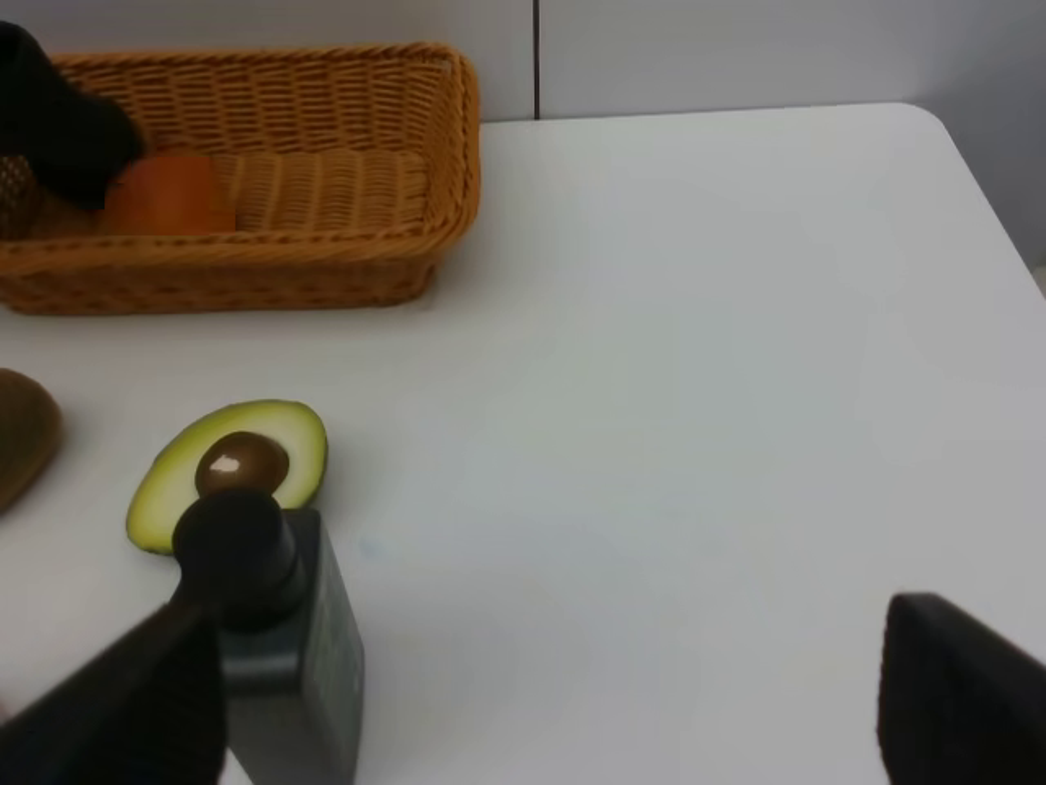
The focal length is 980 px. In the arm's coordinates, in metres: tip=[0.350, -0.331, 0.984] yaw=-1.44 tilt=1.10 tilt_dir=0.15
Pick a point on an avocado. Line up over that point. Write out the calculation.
Avocado: pixel (263, 445)
Going straight down, the gripper lands: below the picture
Gap right in the picture ≈ -0.124 m
Gap up in the picture ≈ 0.210 m
Picture right, in the arm's axes = (cos(yaw), sin(yaw)) = (cos(-1.44), sin(-1.44)) = (0.130, -0.991)
Picture up, in the arm's axes = (-sin(yaw), cos(yaw)) = (0.991, 0.130)
Move = gap right × picture right + gap up × picture up = -0.124 × (0.130, -0.991) + 0.210 × (0.991, 0.130) = (0.192, 0.150) m
New position = tip + move = (0.350, -0.331) + (0.192, 0.150) = (0.542, -0.181) m
Length of the move = √(0.192² + 0.150²) = 0.244 m
Lined up to begin with (within 0.02 m)? 0.244 ≥ 0.02, so no
